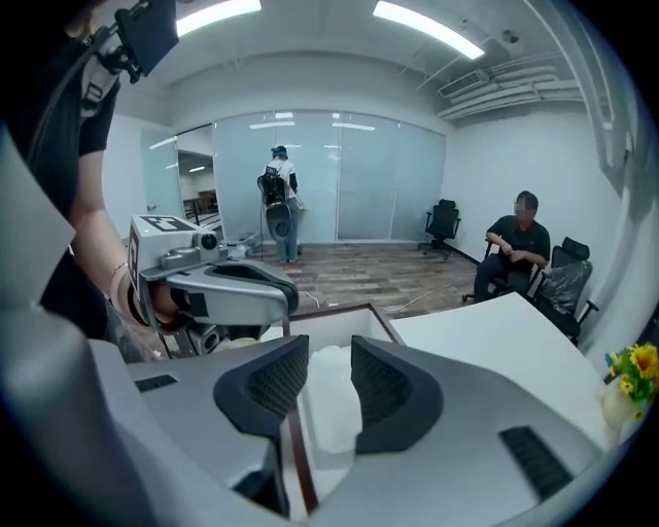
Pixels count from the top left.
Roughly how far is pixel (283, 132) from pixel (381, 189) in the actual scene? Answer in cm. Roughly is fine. Around 203 cm.
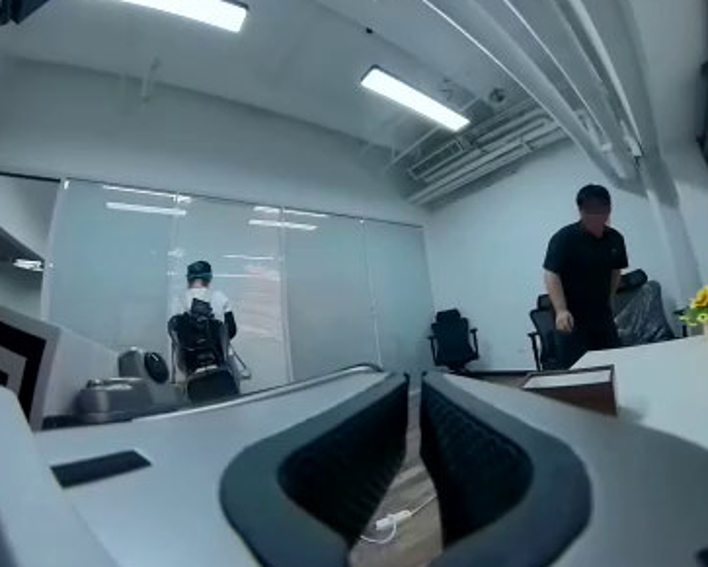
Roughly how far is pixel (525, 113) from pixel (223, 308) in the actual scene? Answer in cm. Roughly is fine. Around 358 cm.
